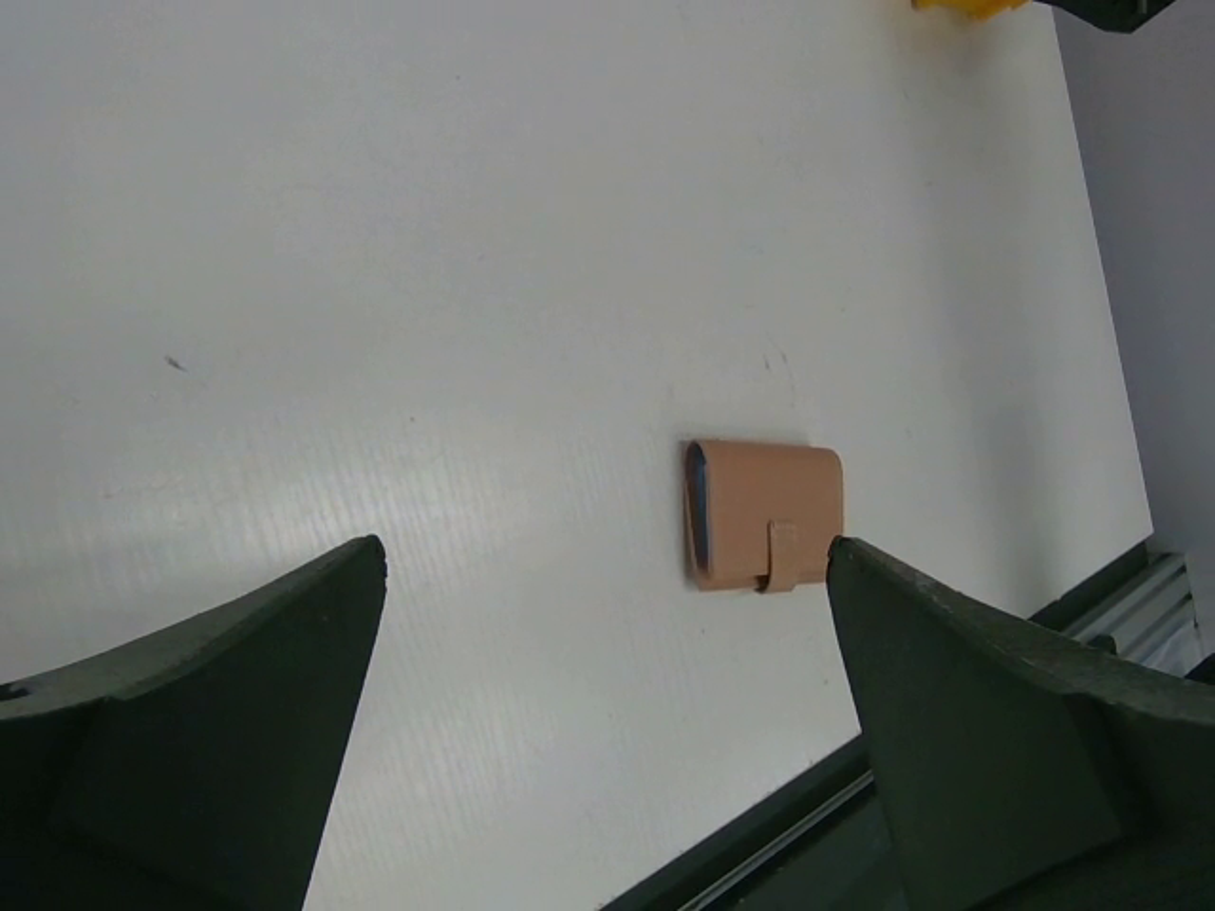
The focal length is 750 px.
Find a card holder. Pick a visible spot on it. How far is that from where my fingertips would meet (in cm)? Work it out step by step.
Where the fingertips would meet: at (605, 553), depth ~ 14.9 cm
Card holder: at (762, 501), depth ~ 39.5 cm
Forward = object depth - fingertip depth = 39.5 - 14.9 = 24.6 cm
Right of the fingertips ~ 8.0 cm
Down from the fingertips ~ 0.1 cm
Total distance = sqrt(forward**2 + right**2 + down**2) = sqrt(24.6**2 + 8.0**2 + 0.1**2) = 25.9 cm
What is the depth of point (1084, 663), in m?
0.084
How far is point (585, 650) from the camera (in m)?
0.348
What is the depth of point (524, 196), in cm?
34.9
